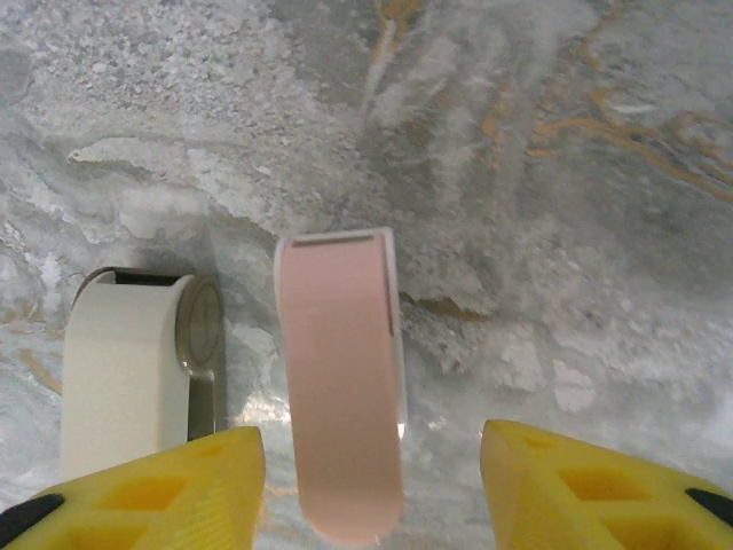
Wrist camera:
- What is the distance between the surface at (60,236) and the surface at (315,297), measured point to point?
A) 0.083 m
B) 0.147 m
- A
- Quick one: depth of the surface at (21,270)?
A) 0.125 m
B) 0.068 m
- A
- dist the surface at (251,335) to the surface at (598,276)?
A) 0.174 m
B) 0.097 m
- B
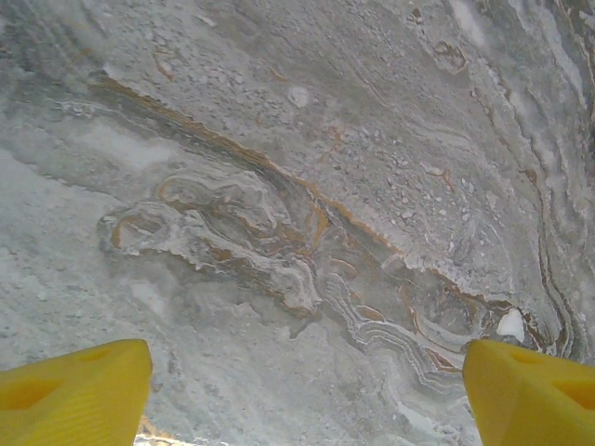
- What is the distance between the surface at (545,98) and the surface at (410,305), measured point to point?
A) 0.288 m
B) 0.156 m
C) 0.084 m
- B
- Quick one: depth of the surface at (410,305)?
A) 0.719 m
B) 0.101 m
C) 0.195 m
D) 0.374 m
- C
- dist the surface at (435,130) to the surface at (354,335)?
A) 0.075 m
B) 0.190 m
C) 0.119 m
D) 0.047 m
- C
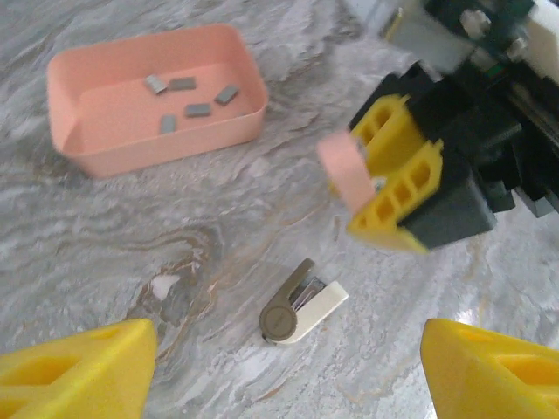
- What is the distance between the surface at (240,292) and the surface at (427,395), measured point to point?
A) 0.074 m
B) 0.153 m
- B
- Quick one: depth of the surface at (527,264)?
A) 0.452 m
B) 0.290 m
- B
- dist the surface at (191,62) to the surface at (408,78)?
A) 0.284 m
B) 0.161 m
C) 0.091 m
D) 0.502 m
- A
